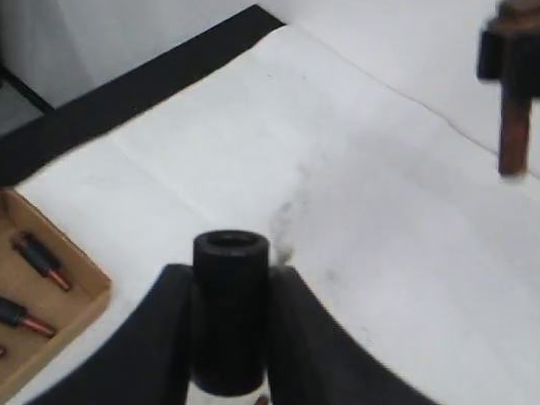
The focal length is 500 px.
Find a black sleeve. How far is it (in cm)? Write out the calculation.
Position in the image: (230, 323)
Endpoints: (229, 396), (231, 230)
Apparent span = sqrt((231 - 229)**2 + (396 - 230)**2) = 166 px
Actual span ~ 3.5 cm
Distance from the camera = focal length * actual span / apparent span = 500 * 3.5 / 166 = 10.5 cm
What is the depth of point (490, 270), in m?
0.605
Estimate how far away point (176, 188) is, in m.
0.581
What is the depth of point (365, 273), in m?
0.564
